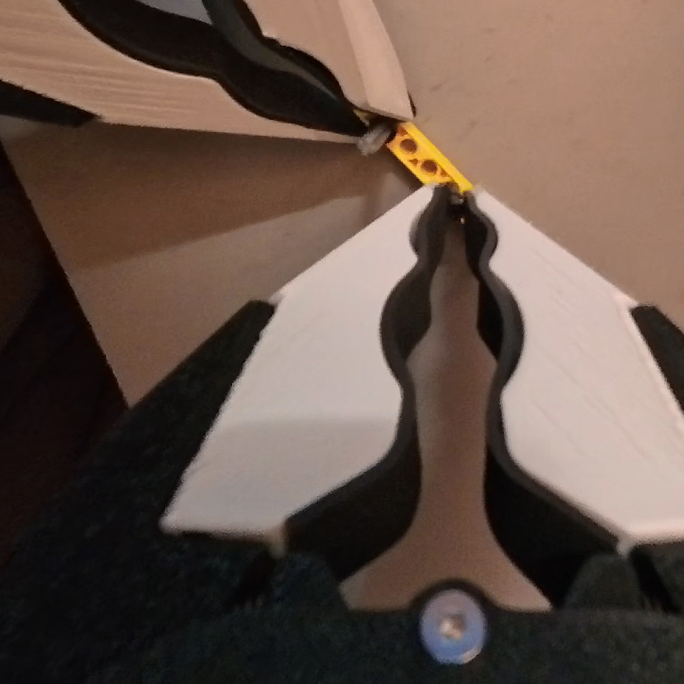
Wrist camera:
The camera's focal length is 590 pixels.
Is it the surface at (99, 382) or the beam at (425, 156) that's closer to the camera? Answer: The beam at (425, 156).
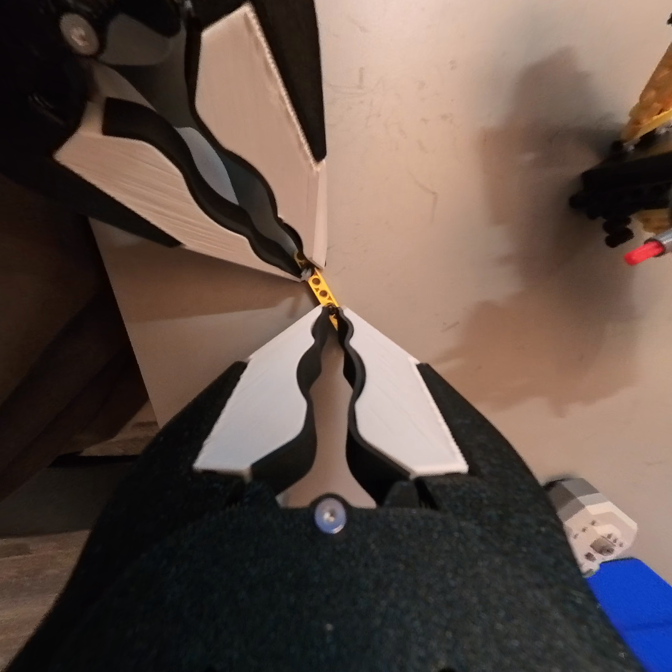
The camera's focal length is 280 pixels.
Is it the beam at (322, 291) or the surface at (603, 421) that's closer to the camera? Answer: The beam at (322, 291).
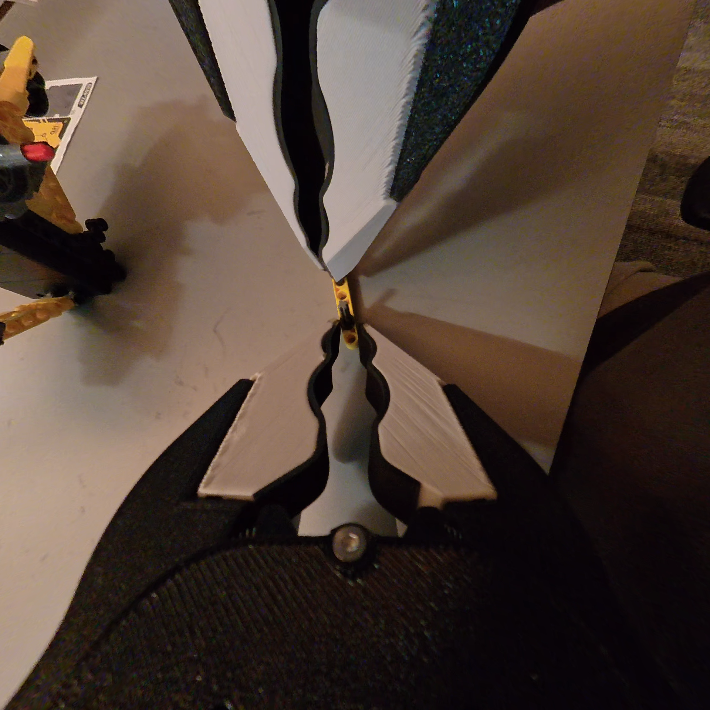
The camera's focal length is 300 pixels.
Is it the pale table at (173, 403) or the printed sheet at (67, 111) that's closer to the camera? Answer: The pale table.
